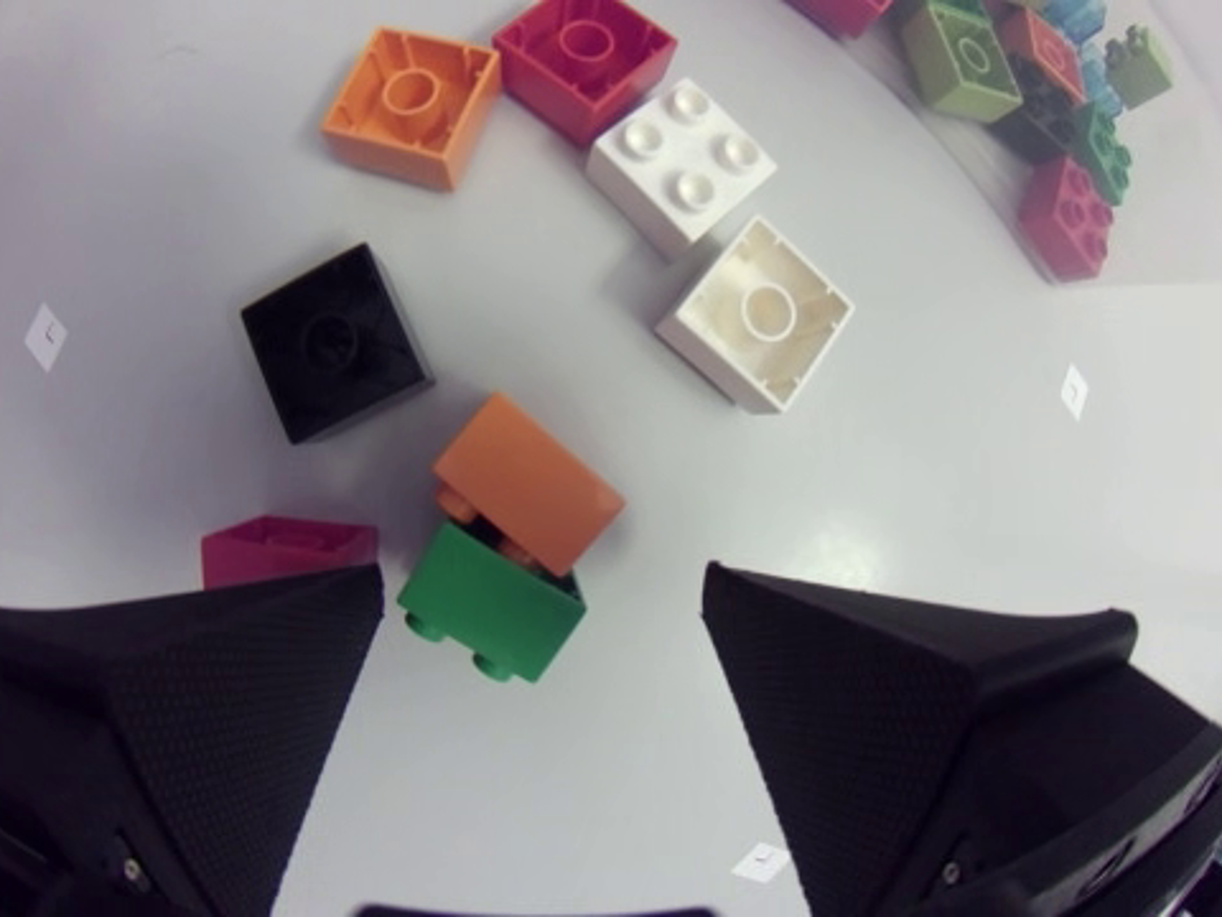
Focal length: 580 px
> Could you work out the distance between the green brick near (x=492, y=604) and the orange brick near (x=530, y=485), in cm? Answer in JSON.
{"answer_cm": 2.3}
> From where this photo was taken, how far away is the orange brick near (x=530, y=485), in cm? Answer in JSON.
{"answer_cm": 10.6}
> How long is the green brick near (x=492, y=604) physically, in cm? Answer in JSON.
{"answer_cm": 3.1}
